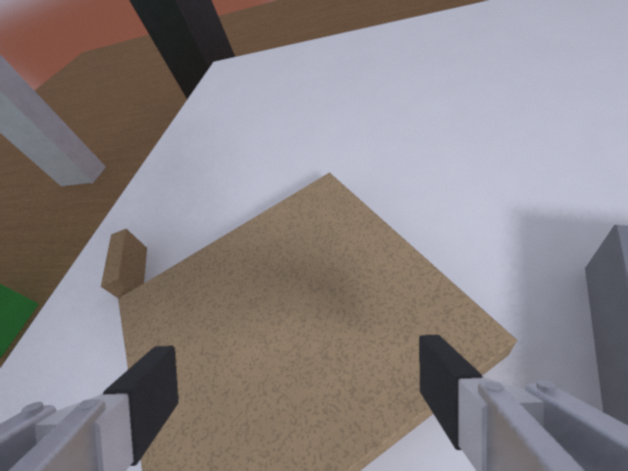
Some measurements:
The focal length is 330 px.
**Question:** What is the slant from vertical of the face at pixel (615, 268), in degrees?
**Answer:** ~0 deg

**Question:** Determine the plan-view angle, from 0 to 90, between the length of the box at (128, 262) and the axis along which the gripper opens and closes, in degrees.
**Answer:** ~76 deg

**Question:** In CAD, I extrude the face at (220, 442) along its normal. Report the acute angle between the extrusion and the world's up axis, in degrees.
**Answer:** ~0 deg

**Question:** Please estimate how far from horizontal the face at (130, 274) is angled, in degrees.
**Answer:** ~90 deg

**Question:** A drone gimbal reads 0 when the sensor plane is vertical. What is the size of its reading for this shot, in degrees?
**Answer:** ~48 deg

